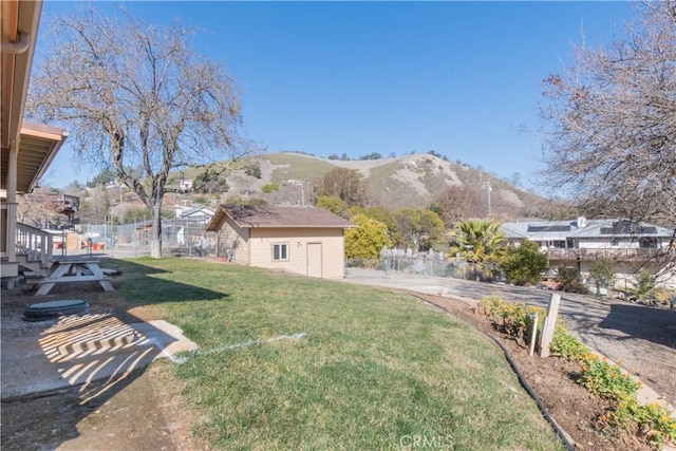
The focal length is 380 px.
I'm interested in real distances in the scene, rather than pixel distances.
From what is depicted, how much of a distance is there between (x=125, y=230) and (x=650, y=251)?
33.1 m

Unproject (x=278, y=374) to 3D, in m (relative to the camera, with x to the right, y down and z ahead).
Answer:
(-0.55, 1.38, 3.53)

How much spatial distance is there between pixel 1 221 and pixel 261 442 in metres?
6.56

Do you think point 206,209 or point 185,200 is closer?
point 206,209

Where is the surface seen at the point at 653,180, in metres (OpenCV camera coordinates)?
(4.73, -0.68, 5.72)

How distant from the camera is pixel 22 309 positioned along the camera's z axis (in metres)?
5.80

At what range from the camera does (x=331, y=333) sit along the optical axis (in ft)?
16.8

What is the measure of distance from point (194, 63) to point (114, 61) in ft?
10.4

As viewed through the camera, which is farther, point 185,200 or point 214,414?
point 185,200

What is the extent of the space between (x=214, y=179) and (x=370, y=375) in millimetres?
17209

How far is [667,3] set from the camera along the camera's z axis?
587 centimetres

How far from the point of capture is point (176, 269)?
492 inches

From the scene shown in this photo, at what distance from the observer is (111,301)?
660 centimetres

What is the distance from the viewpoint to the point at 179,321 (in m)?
5.18

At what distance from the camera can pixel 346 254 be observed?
89.7 feet

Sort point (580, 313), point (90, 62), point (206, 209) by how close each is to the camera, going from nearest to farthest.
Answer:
point (580, 313) → point (90, 62) → point (206, 209)

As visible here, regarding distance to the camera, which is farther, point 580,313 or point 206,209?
point 206,209

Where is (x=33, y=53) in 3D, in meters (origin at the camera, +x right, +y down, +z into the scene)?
(-2.41, -1.36, 3.01)

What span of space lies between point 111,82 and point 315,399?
1672 cm

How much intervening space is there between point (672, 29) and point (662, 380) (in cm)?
528

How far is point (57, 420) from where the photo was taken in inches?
102

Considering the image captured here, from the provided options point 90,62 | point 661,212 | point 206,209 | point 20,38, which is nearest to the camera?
point 20,38

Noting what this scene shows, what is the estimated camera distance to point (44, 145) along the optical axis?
6.76m
